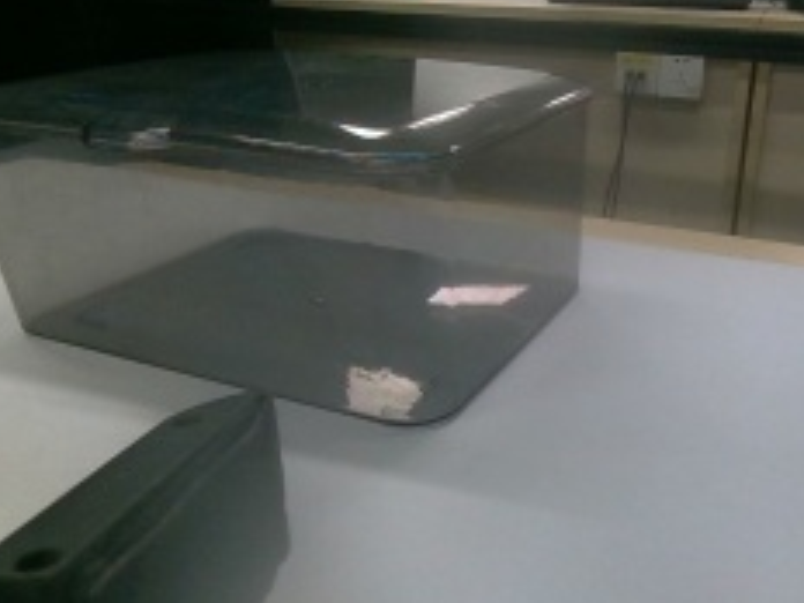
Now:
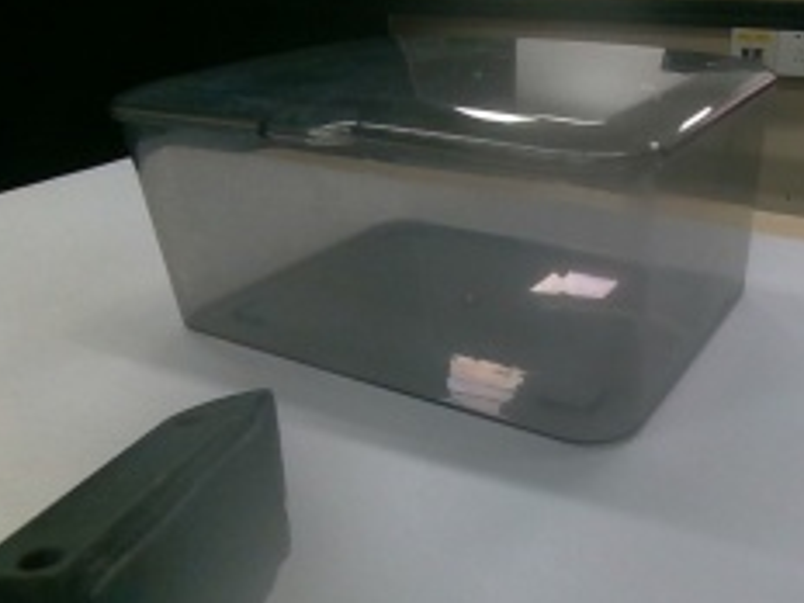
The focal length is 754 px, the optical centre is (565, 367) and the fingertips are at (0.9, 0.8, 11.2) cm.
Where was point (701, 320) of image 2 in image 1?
[531, 314]
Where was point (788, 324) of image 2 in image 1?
[621, 318]
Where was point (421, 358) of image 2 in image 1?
[256, 353]
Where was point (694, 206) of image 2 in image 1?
[511, 208]
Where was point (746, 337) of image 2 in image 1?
[578, 330]
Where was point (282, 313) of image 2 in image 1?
[124, 317]
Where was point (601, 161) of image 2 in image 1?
[400, 163]
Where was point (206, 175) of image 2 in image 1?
[41, 182]
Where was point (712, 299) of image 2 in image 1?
[541, 296]
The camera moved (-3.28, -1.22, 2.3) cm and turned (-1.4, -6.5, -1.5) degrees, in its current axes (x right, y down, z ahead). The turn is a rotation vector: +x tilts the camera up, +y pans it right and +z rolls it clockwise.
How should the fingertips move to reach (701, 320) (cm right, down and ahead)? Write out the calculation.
Match in image 1: (531, 314)
Lens distortion: small
With the camera's turn undone = (531, 314) rotated by (1.4, 6.5, 1.5) degrees = (618, 296)
Shift in x = 618 - 701 = -83 px
Pixels from centre = 618 - 565 = 53 px
Depth = (focal length × move right - pixels from centre × move ahead) / shift = (754 × (-3.28) - 53 × 2.3) / (-83) = (-2473.12 - 121.9) / (-83) = -2595.02 / (-83) = 31.3 cm
Right of the camera = (x - centre x) × depth / focal length = (701 - 565) × 31.3 / 754 = 5.6 cm
Down from the camera = (y - centre y) × depth / focal length = (320 - 367) × 31.3 / 754 = -2.0 cm
From the fingertips = (right, down, depth) - fingertips = (5.6, -2.0, 31.3) - (0.9, 0.8, 11.2) = (4.7, -2.8, 20.1) cm
Is that point where the fingertips would close? no
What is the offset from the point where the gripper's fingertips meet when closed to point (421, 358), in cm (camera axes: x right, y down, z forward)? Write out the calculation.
Match in image 1: (256, 353)
Lens distortion: small
With the camera's turn undone = (256, 353) rotated by (1.4, 6.5, 1.5) degrees = (352, 329)
Shift in x = 352 - 421 = -69 px
Pixels from centre = 352 - 565 = -213 px
Depth = (focal length × move right - pixels from centre × move ahead) / shift = (754 × (-3.28) - (-213) × 2.3) / (-69) = (-2473.12 - (-489.9)) / (-69) = -1983.22 / (-69) = 28.7 cm
Right of the camera = (x - centre x) × depth / focal length = (421 - 565) × 28.7 / 754 = -5.5 cm
Down from the camera = (y - centre y) × depth / focal length = (358 - 367) × 28.7 / 754 = -0.3 cm
From the fingertips = (right, down, depth) - fingertips = (-5.5, -0.3, 28.7) - (0.9, 0.8, 11.2) = (-6.4, -1.1, 17.5) cm
Is that point where the fingertips would close? no
